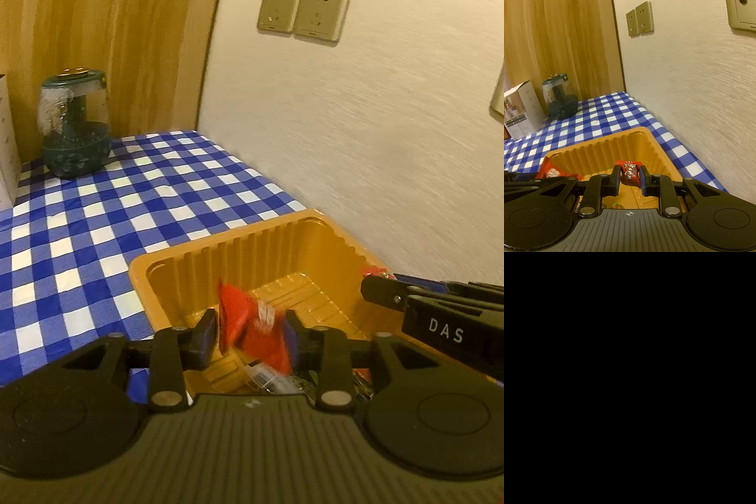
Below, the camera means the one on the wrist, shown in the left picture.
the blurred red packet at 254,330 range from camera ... 0.14m.
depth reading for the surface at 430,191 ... 0.28m.
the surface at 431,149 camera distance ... 0.27m.
